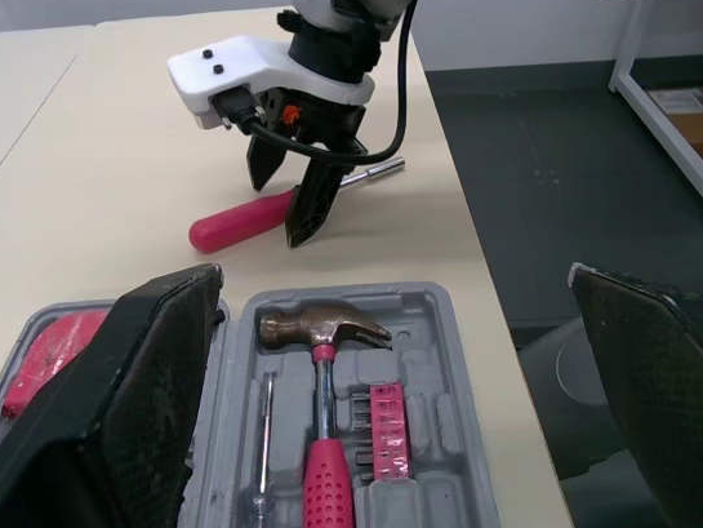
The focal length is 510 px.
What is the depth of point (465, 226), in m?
0.348
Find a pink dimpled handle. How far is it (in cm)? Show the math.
Pixel: (328, 484)
Endpoints: (303, 489), (351, 489)
Size in pixels = 351 - 303 = 48 px
Actual size ≈ 2.1 cm
Depth = focal length × actual size / size in pixels = 510 × 2.1 / 48 = 22.3 cm
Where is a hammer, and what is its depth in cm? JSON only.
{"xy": [321, 327], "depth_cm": 27.9}
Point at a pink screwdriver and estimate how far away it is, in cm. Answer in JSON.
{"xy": [221, 230], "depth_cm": 33.6}
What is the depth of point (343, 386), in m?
0.256
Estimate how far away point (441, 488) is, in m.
0.226
